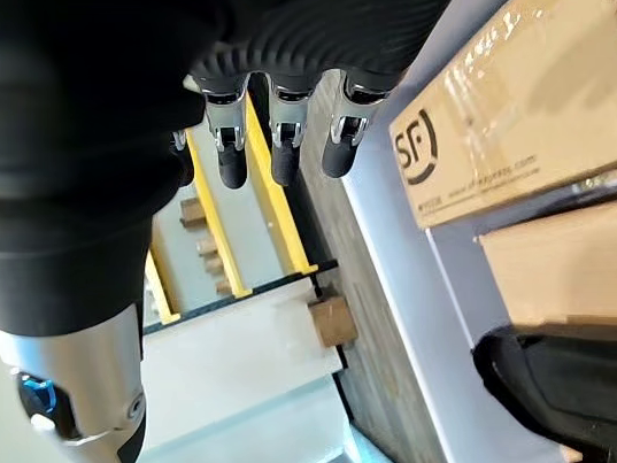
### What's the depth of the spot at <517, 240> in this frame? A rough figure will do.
18 inches

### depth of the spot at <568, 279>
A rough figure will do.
16 inches

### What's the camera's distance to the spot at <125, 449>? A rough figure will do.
3 inches

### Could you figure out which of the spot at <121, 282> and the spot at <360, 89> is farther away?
the spot at <360, 89>

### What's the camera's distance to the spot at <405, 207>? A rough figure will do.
21 inches

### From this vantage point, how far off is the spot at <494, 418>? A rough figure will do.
21 inches

